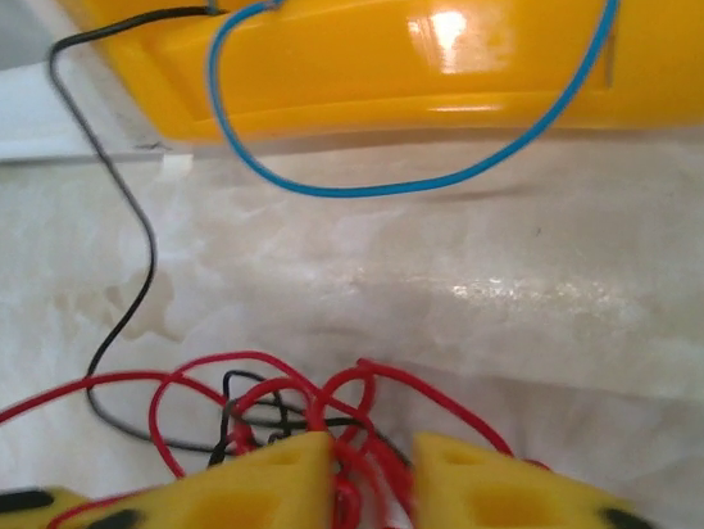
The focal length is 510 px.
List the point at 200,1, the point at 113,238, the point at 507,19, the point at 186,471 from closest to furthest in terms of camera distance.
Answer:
the point at 507,19 < the point at 200,1 < the point at 186,471 < the point at 113,238

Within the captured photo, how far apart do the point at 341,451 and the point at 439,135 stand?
83 millimetres

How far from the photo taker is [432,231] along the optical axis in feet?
0.415

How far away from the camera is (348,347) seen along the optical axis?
0.140 meters

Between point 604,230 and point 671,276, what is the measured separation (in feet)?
0.052

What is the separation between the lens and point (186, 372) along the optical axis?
0.174 meters

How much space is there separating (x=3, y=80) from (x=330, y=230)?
105mm

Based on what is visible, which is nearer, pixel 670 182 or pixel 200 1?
pixel 670 182

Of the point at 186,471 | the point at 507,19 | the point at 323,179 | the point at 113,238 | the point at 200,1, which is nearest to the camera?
the point at 507,19

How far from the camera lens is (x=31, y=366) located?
22.8 centimetres

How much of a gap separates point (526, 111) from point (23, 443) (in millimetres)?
256

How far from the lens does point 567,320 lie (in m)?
0.110

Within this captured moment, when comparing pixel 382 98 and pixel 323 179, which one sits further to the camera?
pixel 323 179

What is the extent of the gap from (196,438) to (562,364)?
123 mm

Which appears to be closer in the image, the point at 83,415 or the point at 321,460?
the point at 321,460

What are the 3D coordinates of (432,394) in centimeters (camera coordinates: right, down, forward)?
(2.0, 3.3, 12.5)

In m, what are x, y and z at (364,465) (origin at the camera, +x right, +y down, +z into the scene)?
(0.003, 0.049, 0.123)

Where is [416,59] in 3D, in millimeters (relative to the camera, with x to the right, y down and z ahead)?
(11, -35, 87)

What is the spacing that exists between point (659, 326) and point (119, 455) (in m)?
0.189

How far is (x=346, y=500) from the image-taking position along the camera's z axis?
122 millimetres

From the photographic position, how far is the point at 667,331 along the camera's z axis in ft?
0.326

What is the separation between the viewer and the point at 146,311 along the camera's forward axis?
18.6cm

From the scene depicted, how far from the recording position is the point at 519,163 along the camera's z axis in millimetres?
115
